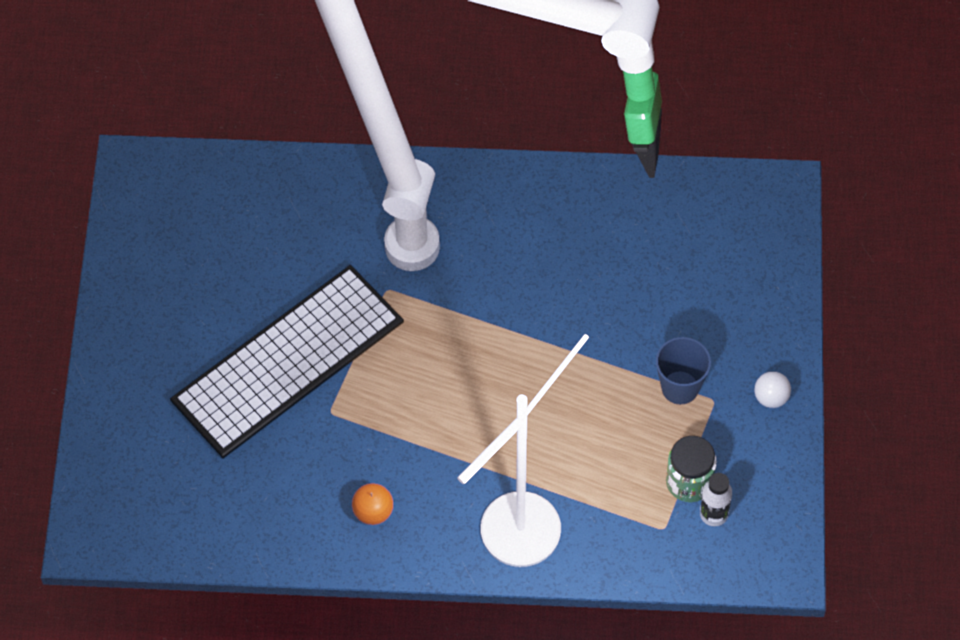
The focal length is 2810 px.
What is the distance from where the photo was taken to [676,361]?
14.063 ft

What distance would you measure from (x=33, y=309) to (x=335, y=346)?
96.7 centimetres

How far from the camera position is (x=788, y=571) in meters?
4.156

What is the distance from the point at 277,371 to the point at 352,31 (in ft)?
2.127

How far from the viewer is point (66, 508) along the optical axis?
421.5cm

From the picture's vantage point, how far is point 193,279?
439.9 centimetres

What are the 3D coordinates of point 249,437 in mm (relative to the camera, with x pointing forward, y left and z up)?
(4260, 350, -178)

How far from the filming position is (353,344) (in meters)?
4.322

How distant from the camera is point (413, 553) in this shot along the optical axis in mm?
4175

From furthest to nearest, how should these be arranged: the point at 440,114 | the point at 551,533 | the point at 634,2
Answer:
the point at 440,114 → the point at 551,533 → the point at 634,2

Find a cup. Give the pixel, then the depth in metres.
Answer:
(682, 369), 4.304 metres

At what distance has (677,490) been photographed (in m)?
4.181

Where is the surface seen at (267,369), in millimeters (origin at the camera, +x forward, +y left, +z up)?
(4303, 326, -76)

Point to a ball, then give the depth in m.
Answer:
(772, 389), 4.240 m

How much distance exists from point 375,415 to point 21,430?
950 millimetres

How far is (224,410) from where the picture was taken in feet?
14.011

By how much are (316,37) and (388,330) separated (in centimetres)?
117.6

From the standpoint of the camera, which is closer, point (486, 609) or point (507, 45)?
point (486, 609)

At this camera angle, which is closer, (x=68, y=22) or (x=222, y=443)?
(x=222, y=443)
